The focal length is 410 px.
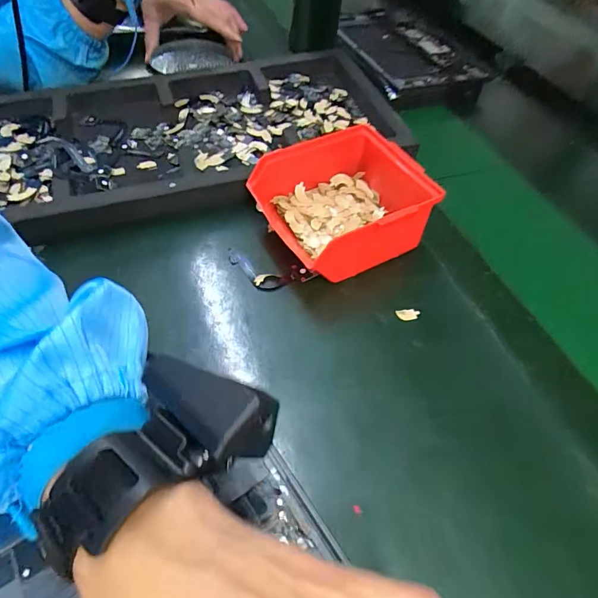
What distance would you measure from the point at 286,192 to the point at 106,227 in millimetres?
169

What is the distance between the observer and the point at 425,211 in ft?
1.12

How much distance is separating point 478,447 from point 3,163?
49.7 centimetres

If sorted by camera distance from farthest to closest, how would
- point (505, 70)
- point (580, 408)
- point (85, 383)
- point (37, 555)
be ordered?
point (505, 70)
point (580, 408)
point (37, 555)
point (85, 383)

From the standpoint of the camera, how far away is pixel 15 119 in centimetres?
45.5

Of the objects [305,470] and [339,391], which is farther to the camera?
[339,391]

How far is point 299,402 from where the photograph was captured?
0.30 m

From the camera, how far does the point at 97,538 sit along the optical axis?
0.15 meters

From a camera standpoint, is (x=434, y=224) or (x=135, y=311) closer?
(x=135, y=311)

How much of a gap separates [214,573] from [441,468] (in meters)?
0.18

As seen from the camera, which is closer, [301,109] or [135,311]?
[135,311]

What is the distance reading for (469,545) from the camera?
25.1 cm

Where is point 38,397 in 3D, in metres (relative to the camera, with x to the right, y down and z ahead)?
(-0.112, 0.043, 0.177)

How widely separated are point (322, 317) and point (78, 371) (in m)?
0.20

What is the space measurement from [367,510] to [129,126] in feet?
1.54

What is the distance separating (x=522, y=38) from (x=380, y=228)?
110.8 centimetres

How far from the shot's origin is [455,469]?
27.9cm

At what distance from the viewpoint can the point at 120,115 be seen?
0.49 metres

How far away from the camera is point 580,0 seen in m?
0.90

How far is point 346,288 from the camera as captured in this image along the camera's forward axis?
0.36 meters

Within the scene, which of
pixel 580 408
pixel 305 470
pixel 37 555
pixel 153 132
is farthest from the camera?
pixel 153 132

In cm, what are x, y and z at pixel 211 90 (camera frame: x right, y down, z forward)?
(-10.7, -25.7, 50.7)

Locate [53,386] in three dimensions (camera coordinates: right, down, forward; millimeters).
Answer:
(-108, 39, 181)
